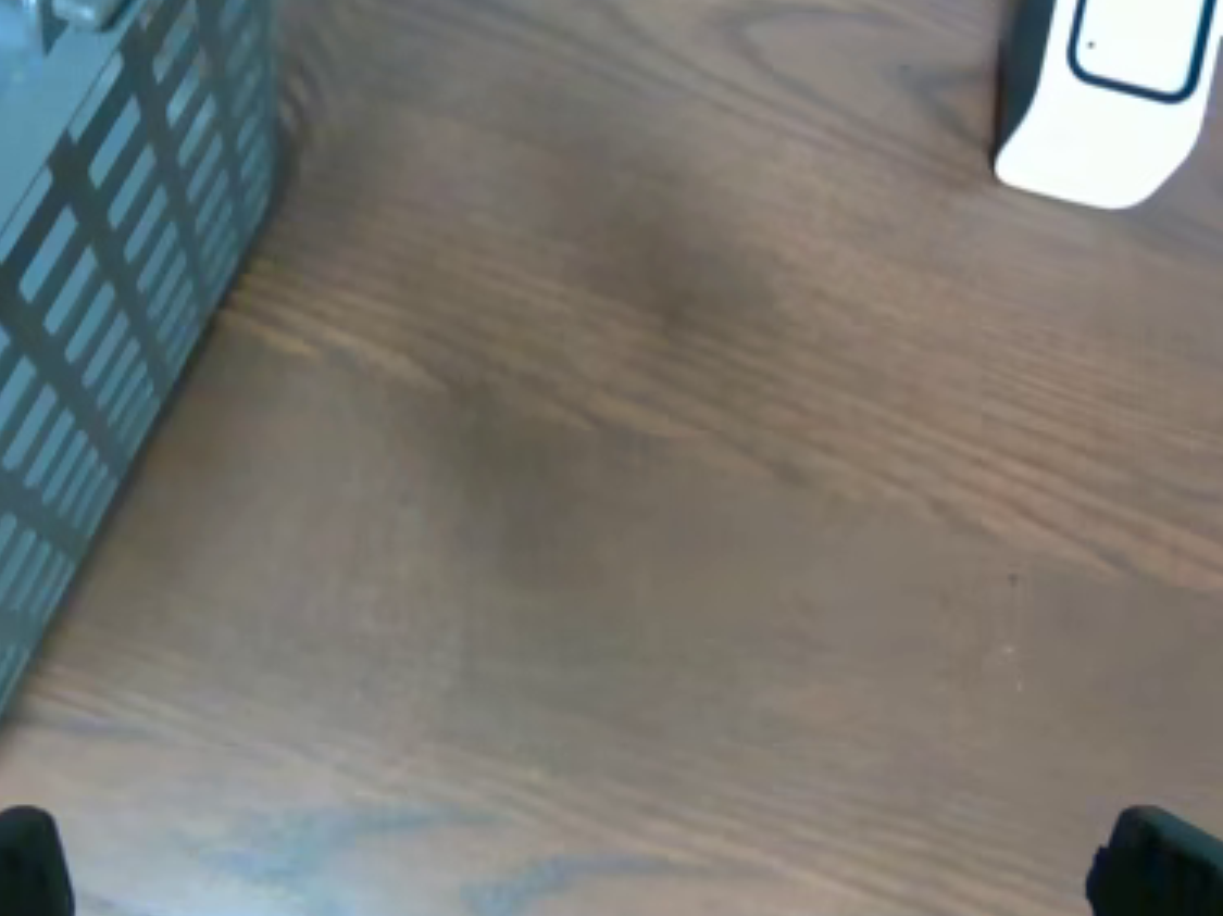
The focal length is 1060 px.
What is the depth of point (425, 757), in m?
0.464
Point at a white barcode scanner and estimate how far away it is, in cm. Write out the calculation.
Location: (1110, 44)
Edge pixels: (1010, 36), (1209, 86)
Apparent span = √((1209 − 1010)² + (86 − 36)²) = 205 px
Physical span ≈ 10.4 cm
Depth = focal length × physical span ÷ apparent span = 1060 × 10.4 ÷ 205 = 53.8 cm
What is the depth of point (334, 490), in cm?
49.0
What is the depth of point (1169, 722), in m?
0.516
